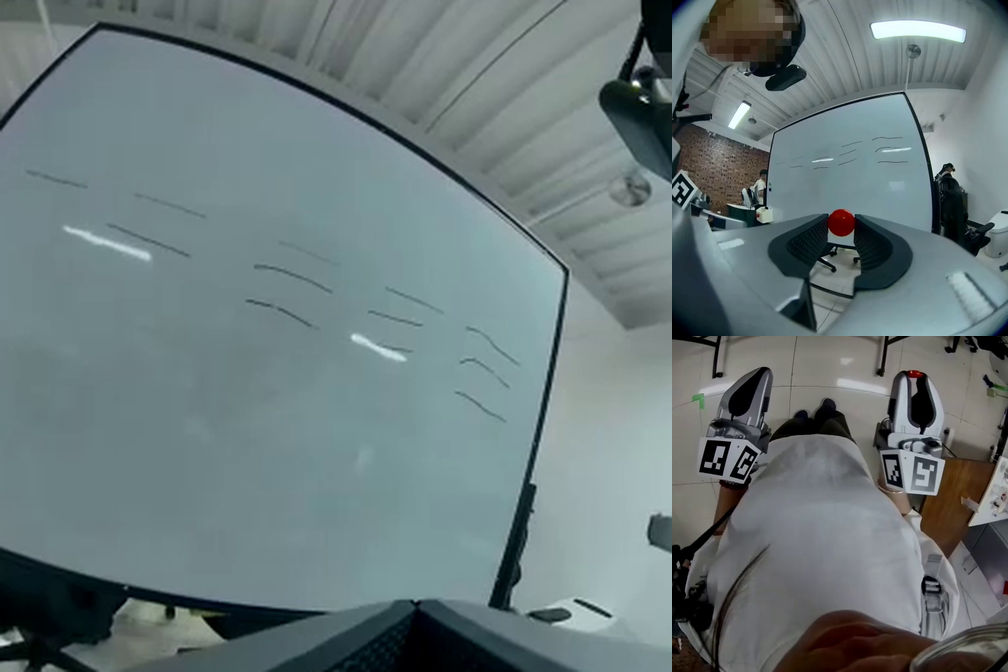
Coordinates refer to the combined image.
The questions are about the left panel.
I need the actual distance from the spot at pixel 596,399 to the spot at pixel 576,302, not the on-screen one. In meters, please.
0.697 meters
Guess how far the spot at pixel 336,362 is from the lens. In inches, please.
18.8 inches
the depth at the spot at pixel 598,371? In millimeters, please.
1882 millimeters
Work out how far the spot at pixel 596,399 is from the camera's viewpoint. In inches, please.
70.4 inches
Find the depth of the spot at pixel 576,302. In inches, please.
78.4 inches
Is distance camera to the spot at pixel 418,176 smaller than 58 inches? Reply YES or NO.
YES
